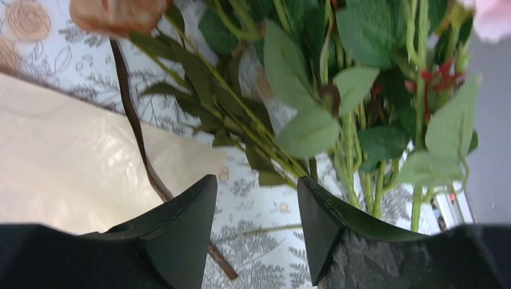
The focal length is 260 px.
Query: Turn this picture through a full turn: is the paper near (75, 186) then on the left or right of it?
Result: left
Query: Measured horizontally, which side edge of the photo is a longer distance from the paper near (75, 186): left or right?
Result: right
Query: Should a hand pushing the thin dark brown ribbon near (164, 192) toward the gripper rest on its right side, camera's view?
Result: no
